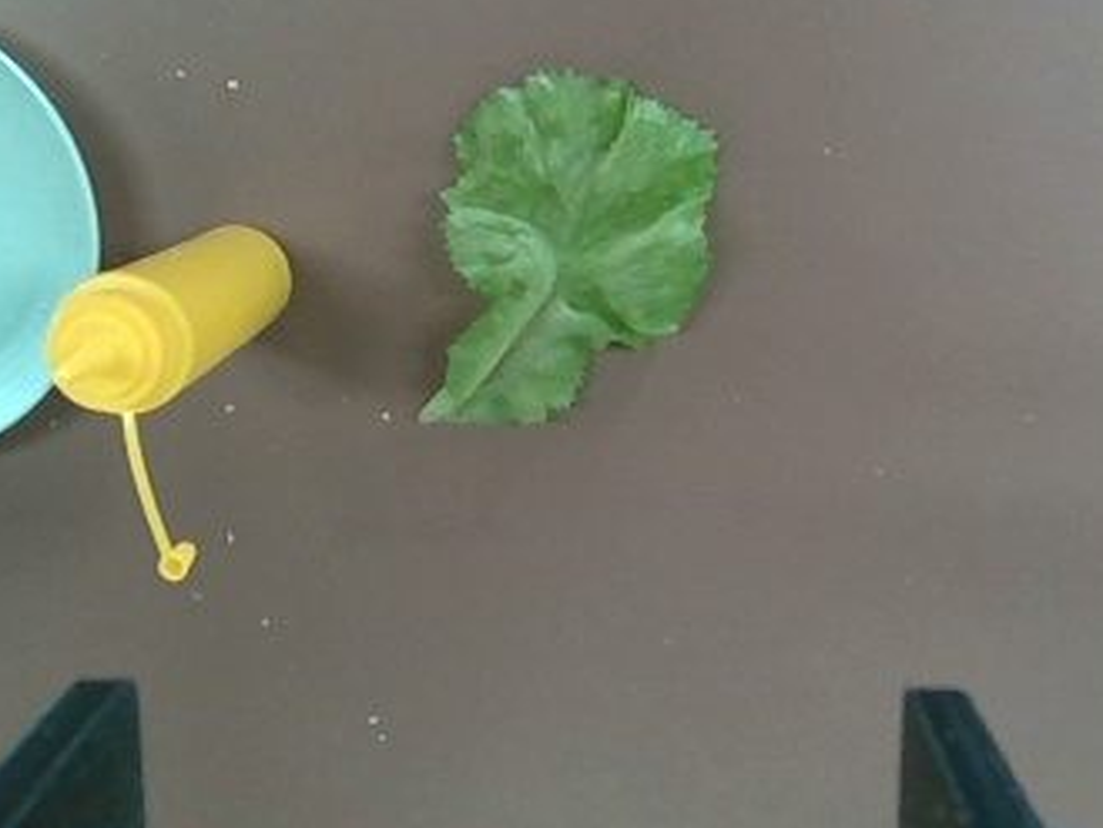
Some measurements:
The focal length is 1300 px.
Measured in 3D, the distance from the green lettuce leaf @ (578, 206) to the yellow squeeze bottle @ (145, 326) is 19.5 cm.
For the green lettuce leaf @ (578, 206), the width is 11.0 cm.
